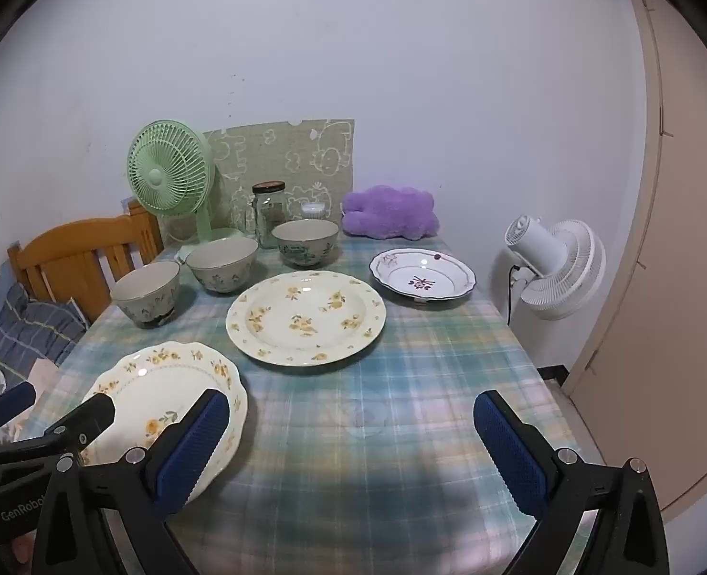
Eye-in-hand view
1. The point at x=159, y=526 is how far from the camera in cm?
3.7 cm
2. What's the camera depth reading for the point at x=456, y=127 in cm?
63.8 cm
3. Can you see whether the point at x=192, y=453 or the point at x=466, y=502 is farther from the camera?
the point at x=466, y=502
